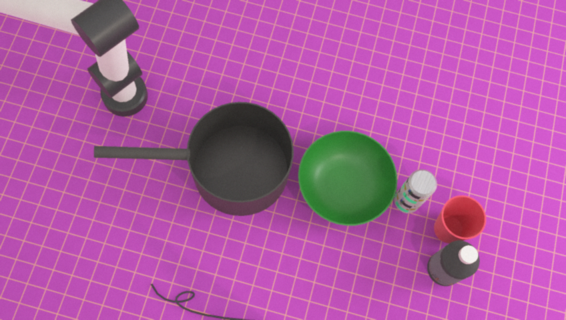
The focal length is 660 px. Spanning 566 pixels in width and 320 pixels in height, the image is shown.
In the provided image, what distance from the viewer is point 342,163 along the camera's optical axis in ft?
4.41

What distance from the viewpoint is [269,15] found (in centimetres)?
145.4

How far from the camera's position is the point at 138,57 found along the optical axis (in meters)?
1.40

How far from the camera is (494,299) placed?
1.28m

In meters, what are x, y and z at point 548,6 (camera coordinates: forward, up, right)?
(1.498, 0.351, 0.606)

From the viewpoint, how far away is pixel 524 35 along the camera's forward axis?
1470mm

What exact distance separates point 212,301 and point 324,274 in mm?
220

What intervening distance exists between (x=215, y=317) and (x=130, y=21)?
0.57 m

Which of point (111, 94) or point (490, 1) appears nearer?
point (111, 94)

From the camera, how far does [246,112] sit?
1296 millimetres

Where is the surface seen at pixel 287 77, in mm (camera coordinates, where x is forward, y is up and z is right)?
(1407, 177, 9)

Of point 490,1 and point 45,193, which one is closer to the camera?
point 45,193

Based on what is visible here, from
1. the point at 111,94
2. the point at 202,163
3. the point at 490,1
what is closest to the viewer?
the point at 111,94

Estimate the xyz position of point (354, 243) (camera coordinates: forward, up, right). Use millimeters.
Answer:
(1298, -164, 142)

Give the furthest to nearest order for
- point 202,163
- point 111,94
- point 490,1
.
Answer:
1. point 490,1
2. point 202,163
3. point 111,94

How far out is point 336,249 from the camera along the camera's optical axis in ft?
4.24

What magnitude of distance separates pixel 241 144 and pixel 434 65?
0.46 m

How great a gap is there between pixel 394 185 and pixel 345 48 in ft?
1.12

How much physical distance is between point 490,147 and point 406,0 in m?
0.39

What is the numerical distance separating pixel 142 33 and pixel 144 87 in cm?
14.9

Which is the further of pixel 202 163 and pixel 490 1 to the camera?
pixel 490 1

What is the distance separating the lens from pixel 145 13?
1.44m

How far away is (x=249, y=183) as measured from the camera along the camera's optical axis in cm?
132.2
